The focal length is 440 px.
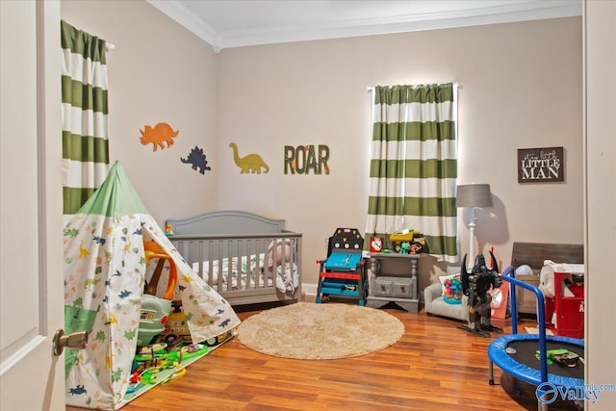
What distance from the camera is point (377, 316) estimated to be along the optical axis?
389cm

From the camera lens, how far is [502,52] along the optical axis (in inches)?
168

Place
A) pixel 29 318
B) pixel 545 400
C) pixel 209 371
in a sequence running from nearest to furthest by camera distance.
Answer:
pixel 29 318, pixel 545 400, pixel 209 371

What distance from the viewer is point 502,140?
4277 millimetres

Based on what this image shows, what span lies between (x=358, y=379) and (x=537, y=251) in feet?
8.24

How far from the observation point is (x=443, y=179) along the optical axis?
4312mm

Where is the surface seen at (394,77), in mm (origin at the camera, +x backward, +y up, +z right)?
(-4570, 1338, 900)

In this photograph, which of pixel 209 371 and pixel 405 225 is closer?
pixel 209 371

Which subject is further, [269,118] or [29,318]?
[269,118]

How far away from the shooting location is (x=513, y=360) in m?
2.28

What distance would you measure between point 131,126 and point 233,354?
6.87ft

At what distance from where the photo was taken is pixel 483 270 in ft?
11.1

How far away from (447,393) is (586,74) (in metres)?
1.96

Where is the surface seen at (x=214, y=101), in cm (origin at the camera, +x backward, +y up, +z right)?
(-505, 120, -108)

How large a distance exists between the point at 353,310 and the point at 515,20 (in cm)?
317

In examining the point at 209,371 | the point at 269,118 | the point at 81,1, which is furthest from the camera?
the point at 269,118

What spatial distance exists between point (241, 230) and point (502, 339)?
299 centimetres

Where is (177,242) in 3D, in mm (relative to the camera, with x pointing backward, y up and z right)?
(-3645, -305, -1087)

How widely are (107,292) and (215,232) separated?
2.35 meters

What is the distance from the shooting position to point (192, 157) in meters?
4.60

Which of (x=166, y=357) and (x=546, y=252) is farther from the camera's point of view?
(x=546, y=252)

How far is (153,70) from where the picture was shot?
157 inches

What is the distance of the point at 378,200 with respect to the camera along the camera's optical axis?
4.51 meters
